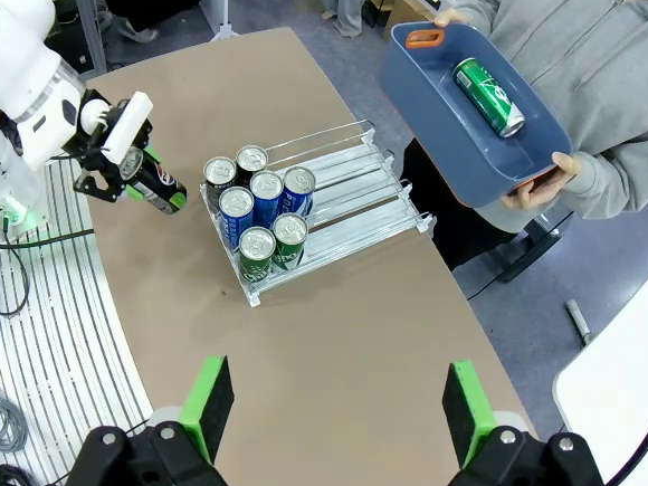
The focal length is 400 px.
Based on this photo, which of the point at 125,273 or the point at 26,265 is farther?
the point at 26,265

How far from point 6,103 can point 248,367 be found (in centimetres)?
51.6

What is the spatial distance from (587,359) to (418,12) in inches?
77.74

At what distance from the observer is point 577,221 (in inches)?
82.32

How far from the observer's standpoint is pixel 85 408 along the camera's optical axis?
656 millimetres

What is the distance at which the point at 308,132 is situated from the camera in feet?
2.75

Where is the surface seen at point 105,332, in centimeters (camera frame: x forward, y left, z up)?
(72.6, 44.7, -17.9)

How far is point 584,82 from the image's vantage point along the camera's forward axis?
1.672 feet

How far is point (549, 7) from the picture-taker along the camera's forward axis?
0.52 metres

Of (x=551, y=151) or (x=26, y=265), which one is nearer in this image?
(x=551, y=151)

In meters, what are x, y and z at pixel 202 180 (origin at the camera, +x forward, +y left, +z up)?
(0.748, 0.233, 0.121)

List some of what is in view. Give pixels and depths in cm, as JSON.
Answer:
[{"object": "green can", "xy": [489, 96], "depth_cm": 59.2}, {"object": "blue bin", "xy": [421, 79], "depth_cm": 53.3}]

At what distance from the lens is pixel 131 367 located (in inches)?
27.96

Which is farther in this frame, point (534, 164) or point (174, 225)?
point (174, 225)

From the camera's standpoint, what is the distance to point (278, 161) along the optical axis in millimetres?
794

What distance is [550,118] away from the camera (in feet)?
1.81

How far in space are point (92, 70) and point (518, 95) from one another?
1956mm

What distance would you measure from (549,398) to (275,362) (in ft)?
5.37
